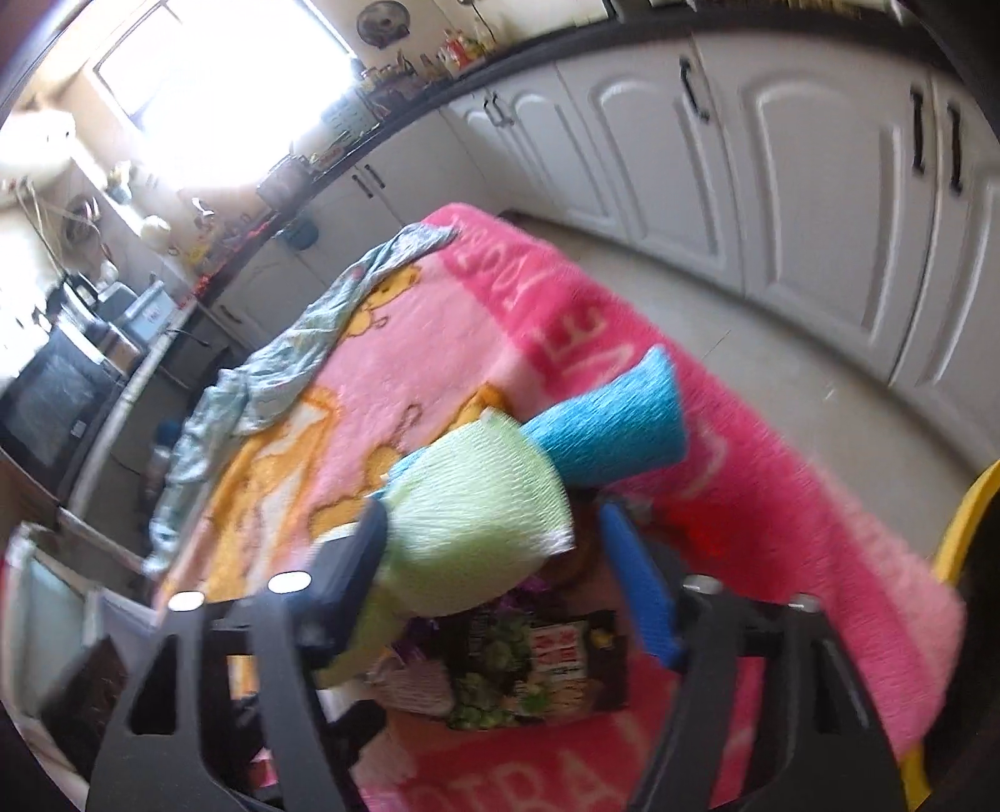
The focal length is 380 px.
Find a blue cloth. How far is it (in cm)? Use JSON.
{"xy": [612, 432], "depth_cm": 14.3}
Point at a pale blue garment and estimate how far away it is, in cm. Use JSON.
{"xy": [248, 398], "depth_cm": 48.7}
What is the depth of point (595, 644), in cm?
13.2
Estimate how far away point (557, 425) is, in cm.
15.9
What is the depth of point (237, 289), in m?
1.27
